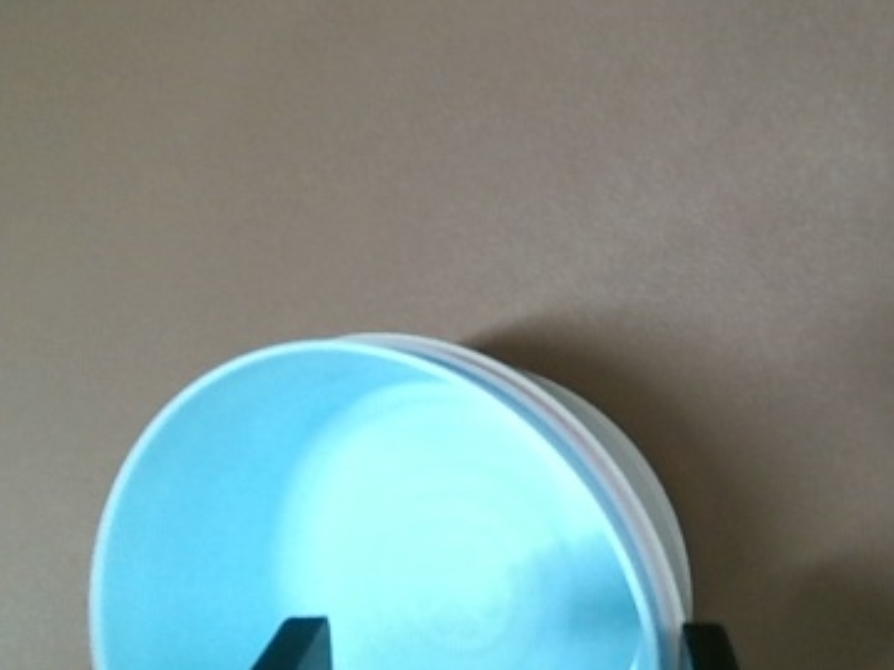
remaining gripper advance to the blue bowl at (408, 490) in cm? Number only.

5.4

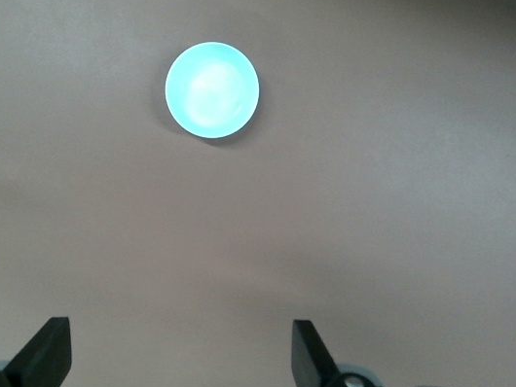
remaining gripper advance to the blue bowl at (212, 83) in cm? Number only.

37.5

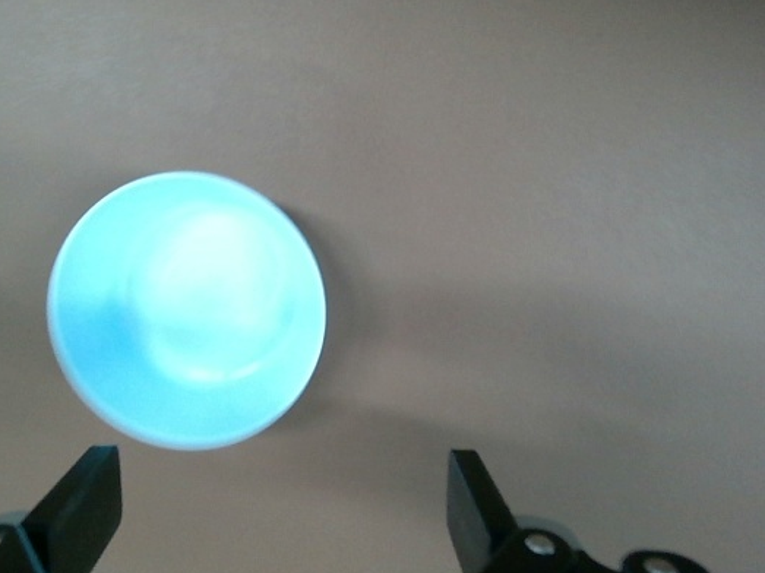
remaining gripper advance to the blue bowl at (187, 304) in cm? Number only.

12.1

